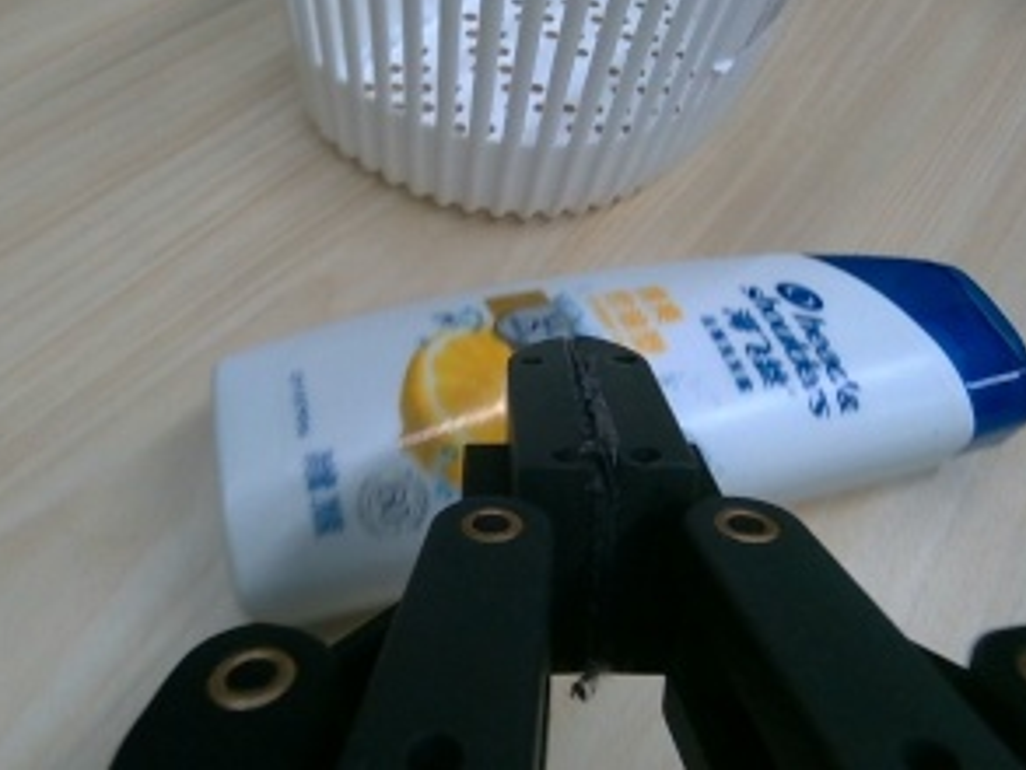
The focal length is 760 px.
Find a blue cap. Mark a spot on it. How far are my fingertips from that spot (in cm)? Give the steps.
Where the fingertips would meet: pixel (569, 400), depth ≈ 11.4 cm
Blue cap: pixel (933, 292), depth ≈ 16.4 cm
Forward = object depth - fingertip depth = 16.4 - 11.4 = 5.0 cm
Right of the fingertips ≈ 8.4 cm
Down from the fingertips ≈ -2.0 cm
Distance = sqrt(forward^2 + right^2 + down^2) = sqrt(5.0^2 + 8.4^2 + (-2.0)^2) = 10.0 cm
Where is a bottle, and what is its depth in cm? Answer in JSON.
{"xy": [842, 362], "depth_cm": 15.3}
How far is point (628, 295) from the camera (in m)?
0.157
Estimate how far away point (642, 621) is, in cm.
7.9
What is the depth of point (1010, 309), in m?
0.213
